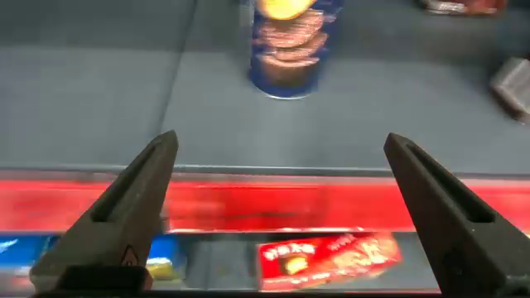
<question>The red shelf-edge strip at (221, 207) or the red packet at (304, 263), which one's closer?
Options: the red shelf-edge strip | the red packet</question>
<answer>the red shelf-edge strip</answer>
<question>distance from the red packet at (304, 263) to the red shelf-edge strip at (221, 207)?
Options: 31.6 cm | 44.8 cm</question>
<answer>31.6 cm</answer>
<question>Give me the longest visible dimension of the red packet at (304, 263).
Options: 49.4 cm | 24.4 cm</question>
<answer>24.4 cm</answer>
